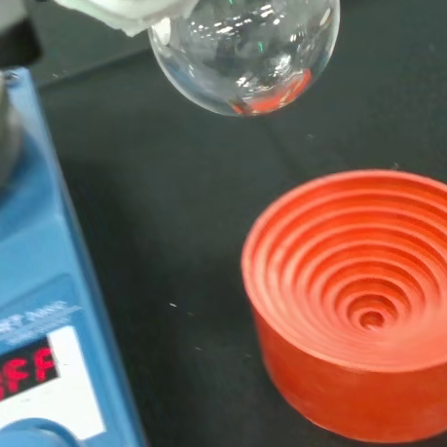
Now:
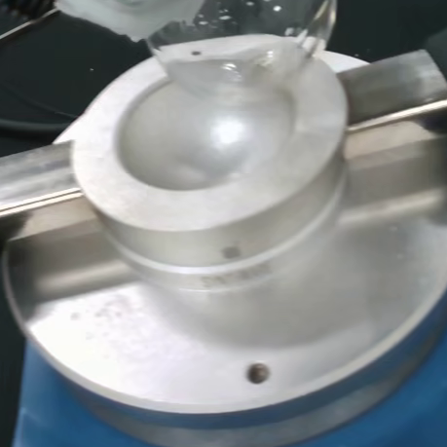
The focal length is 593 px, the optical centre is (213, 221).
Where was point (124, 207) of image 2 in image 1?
out of view
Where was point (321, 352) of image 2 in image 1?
out of view
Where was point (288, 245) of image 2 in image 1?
out of view
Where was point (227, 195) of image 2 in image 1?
out of view
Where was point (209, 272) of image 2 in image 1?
out of view
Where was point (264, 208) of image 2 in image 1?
out of view
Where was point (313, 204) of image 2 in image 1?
out of view
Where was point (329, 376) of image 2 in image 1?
out of view
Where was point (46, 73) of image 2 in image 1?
out of view
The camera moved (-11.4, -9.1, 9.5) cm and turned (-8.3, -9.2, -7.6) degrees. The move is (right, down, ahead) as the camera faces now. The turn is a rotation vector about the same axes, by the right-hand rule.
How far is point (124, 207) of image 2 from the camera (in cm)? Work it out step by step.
Same point in image 1: out of view, so can't triangulate
Estimated depth ~ 15.2 cm
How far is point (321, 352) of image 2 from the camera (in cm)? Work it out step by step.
Same point in image 1: out of view, so can't triangulate
Estimated depth ~ 14.5 cm
